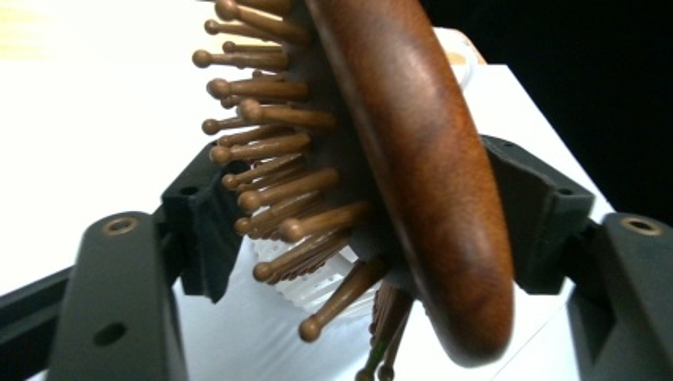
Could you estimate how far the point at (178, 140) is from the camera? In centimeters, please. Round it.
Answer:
22cm
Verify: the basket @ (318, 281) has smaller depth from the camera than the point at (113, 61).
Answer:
Yes
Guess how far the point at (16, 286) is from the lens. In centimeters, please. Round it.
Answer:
15cm
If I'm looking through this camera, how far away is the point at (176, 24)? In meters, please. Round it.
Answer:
0.29m
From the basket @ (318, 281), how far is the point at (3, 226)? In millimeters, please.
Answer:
151mm
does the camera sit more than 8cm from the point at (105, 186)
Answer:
Yes
